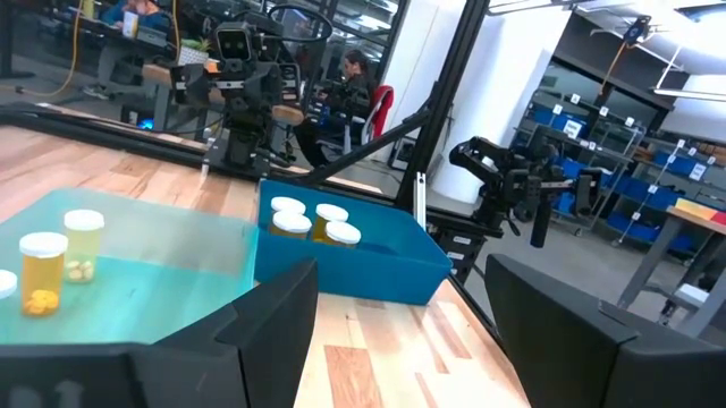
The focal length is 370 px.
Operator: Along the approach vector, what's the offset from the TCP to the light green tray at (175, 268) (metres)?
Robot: 0.252 m
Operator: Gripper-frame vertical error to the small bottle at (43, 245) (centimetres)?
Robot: down by 6.1 cm
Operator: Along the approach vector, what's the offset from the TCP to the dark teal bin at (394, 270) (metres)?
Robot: 0.308 m
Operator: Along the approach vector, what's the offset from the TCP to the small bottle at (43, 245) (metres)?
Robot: 0.144 m
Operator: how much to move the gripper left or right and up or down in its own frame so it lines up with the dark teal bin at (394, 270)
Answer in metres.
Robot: right by 0.023 m / down by 0.174 m
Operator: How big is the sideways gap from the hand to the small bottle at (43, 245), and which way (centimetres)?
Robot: left by 24.8 cm
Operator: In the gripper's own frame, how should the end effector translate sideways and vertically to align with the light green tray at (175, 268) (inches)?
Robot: left by 8.6 in / down by 5.5 in
